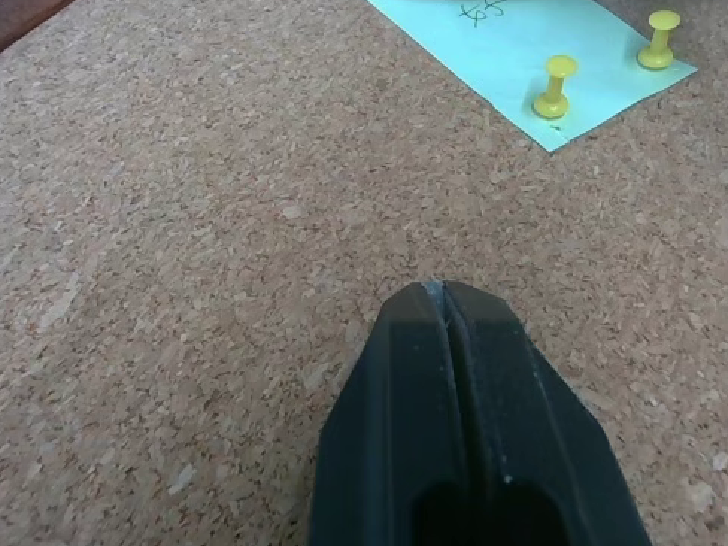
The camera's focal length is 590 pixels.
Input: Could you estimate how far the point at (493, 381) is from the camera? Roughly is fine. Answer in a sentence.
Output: Looking through the camera, the point at (493, 381) is about 7 centimetres away.
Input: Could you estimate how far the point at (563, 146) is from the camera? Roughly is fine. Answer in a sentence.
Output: Looking through the camera, the point at (563, 146) is about 13 centimetres away.
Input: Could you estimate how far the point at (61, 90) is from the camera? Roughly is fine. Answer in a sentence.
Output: Looking through the camera, the point at (61, 90) is about 14 centimetres away.
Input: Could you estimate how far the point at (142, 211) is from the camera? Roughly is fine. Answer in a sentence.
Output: Looking through the camera, the point at (142, 211) is about 12 centimetres away.
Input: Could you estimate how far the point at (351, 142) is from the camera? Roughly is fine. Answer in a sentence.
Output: Looking through the camera, the point at (351, 142) is about 13 centimetres away.
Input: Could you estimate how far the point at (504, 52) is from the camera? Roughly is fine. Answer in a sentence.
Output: Looking through the camera, the point at (504, 52) is about 14 centimetres away.
